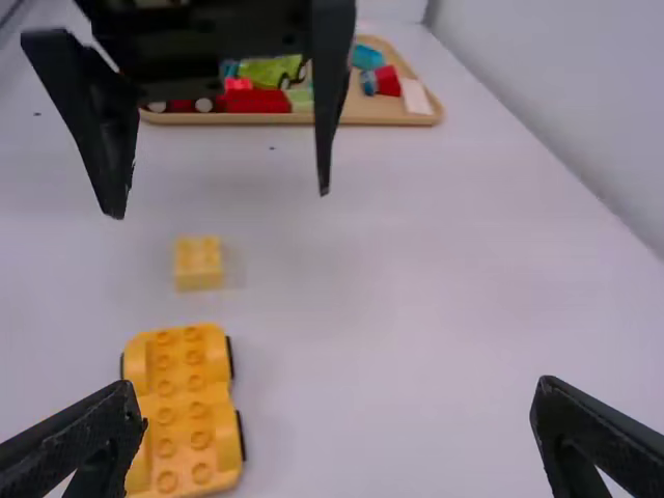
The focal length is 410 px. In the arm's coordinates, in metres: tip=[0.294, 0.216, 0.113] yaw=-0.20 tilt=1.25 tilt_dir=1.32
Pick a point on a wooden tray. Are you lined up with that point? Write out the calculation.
Wooden tray: at (233, 118)
Going straight down, the gripper lands: below the image
Offset right in the image ≈ -0.091 m
Offset up in the image ≈ 0.374 m
Image right, in the arm's axes = (cos(yaw), sin(yaw)) = (cos(-0.20), sin(-0.20)) = (0.980, -0.199)
Image up, in the arm's axes = (-sin(yaw), cos(yaw)) = (0.199, 0.980)
Move = offset right × image right + offset up × image up = -0.091 × (0.980, -0.199) + 0.374 × (0.199, 0.980) = (-0.015, 0.385) m
New position = tip + move = (0.294, 0.216) + (-0.015, 0.385) = (0.279, 0.601) m
Length of the move = √((-0.015)² + 0.385²) = 0.385 m
Lined up (within 0.02 m)? 0.385 ≥ 0.02, so no
